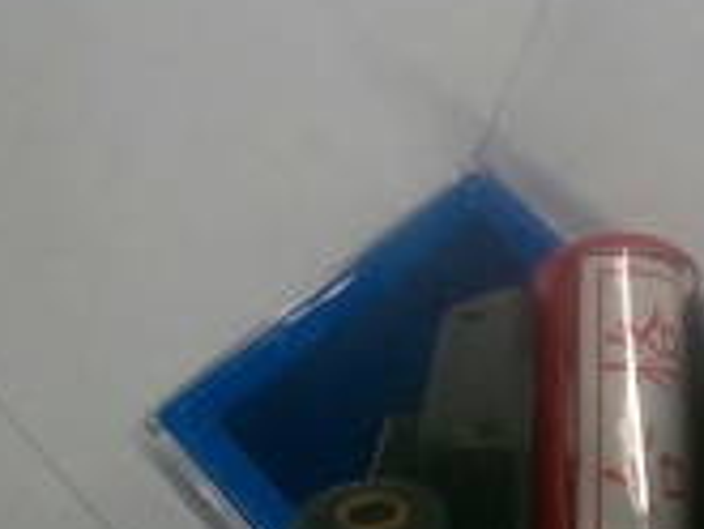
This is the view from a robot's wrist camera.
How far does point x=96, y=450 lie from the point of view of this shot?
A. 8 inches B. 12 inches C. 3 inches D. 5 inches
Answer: A
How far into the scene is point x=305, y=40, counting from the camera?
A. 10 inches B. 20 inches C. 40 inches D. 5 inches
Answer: A
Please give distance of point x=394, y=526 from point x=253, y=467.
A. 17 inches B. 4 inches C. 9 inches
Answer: B
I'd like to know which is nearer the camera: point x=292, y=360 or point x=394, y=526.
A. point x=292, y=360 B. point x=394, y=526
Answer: B
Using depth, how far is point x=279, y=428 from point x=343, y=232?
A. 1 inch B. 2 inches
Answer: B
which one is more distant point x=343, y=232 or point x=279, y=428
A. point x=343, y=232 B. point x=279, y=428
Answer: A
